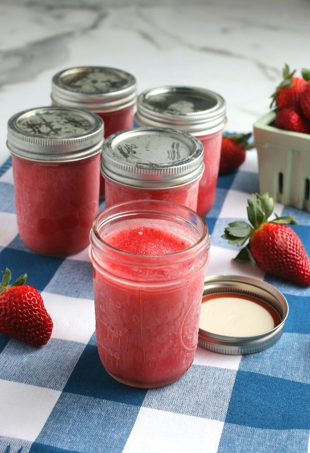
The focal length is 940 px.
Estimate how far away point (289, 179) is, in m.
0.841
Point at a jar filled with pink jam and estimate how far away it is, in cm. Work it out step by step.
Position in the image: (147, 289)
Edges: (146, 387), (150, 201)
Apparent span = √((150 - 146)² + (387 - 201)²) = 186 px
Physical span ≈ 11.8 cm
Distance = focal length · physical span / apparent span = 940 · 11.8 / 186 = 59.6 cm
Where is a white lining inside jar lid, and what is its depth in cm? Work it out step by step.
Position in the image: (237, 314)
Edges: (201, 312), (281, 318)
Apparent span = √((281 - 201)² + (318 - 312)²) = 80 px
Physical span ≈ 5.7 cm
Distance = focal length · physical span / apparent span = 940 · 5.7 / 80 = 67.0 cm
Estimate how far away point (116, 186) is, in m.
0.706
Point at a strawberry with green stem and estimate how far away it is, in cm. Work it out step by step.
Position in the image: (288, 89)
Edges: (281, 108), (295, 69)
Apparent span = √((295 - 281)² + (108 - 69)²) = 41 px
Physical span ≈ 3.7 cm
Distance = focal length · physical span / apparent span = 940 · 3.7 / 41 = 84.8 cm
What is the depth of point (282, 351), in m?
0.651
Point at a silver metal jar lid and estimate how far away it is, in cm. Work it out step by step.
Position in the image: (152, 157)
Edges: (102, 157), (203, 158)
Apparent span = √((203 - 102)² + (158 - 157)²) = 101 px
Physical span ≈ 7.6 cm
Distance = focal length · physical span / apparent span = 940 · 7.6 / 101 = 70.7 cm
